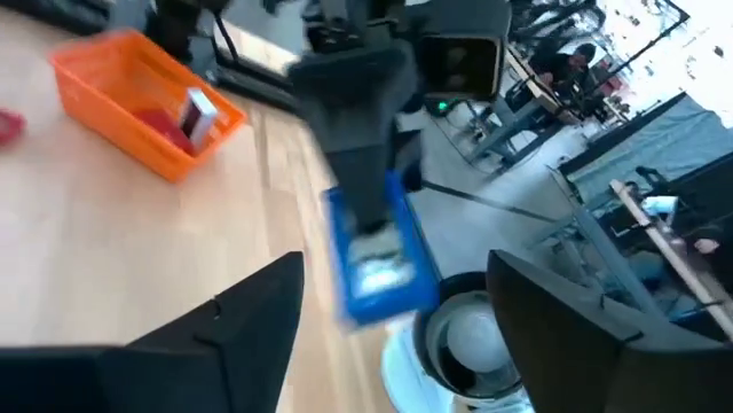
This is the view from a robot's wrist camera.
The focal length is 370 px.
**Question:** closest to cam between the point at 274,152 and the point at 607,51?
**Answer:** The point at 274,152

**Question:** How far is the point at 607,51 from the point at 274,152? [feet]
**Answer:** 12.8 feet

**Question:** How far from the point at 475,223 is the point at 344,110? [feet]
**Answer:** 8.9 feet

**Question:** What distance separates the point at 344,110 from the camera? [feet]
**Answer:** 0.5 feet

**Question:** Depth-wise, which is further back, the point at 475,223 or the point at 569,184?
**Answer:** The point at 569,184

**Question:** Find the distance between the point at 522,243 and the camera. [feet]
**Answer:** 10.1 feet

**Question:** Please determine how far apart the point at 522,243 and the point at 701,311 are. [feet]
**Answer:** 3.8 feet

**Question:** Could you estimate how far the point at 701,311 is from the camera? [feet]
**Answer:** 7.5 feet

